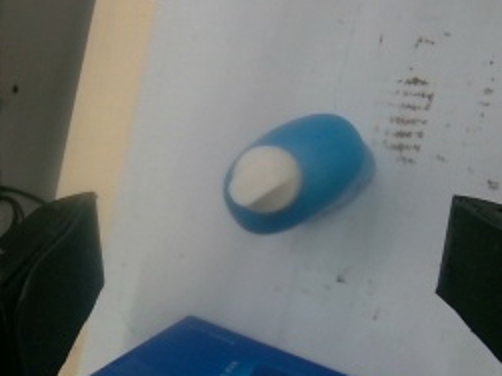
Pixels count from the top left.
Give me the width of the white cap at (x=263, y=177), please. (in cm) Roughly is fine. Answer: about 3 centimeters
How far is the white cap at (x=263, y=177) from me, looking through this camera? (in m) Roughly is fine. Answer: about 0.21 meters
